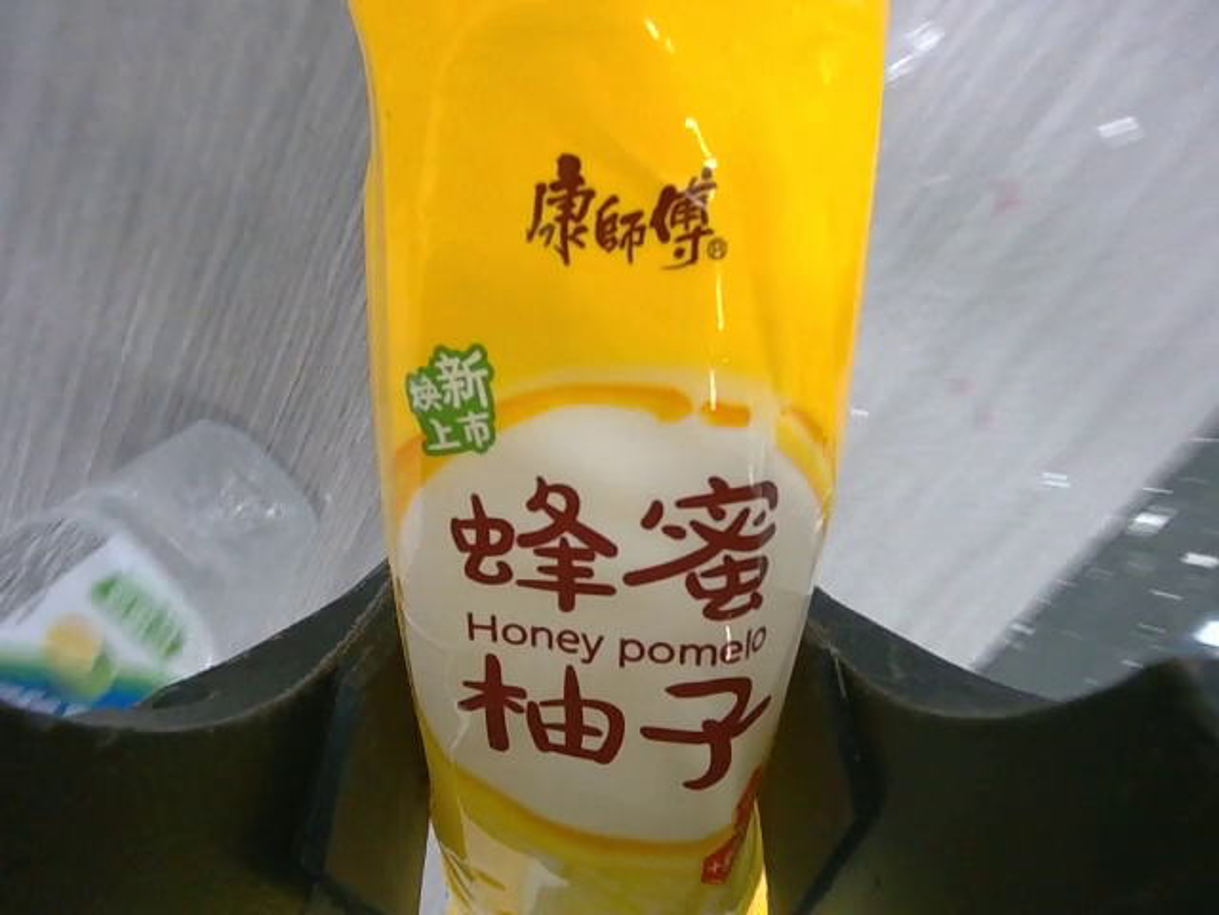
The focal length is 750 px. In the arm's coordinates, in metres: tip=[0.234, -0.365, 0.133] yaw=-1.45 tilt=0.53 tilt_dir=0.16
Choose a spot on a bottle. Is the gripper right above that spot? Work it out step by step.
Bottle: pixel (134, 582)
Spot straight below the gripper: (594, 553)
Gap right in the image ≈ -0.116 m
Gap up in the image ≈ -0.024 m
Image right, in the arm's axes = (cos(yaw), sin(yaw)) = (cos(-1.45), sin(-1.45)) = (0.121, -0.993)
Image up, in the arm's axes = (-sin(yaw), cos(yaw)) = (0.993, 0.121)
Move = gap right × image right + gap up × image up = -0.116 × (0.121, -0.993) + (-0.024) × (0.993, 0.121) = (-0.038, 0.112) m
Target = tip + move = (0.234, -0.365) + (-0.038, 0.112) = (0.196, -0.253) m
Distance to move = √((-0.038)² + 0.112²) = 0.118 m
Lined up (within 0.02 m)? 0.118 ≥ 0.02, so no
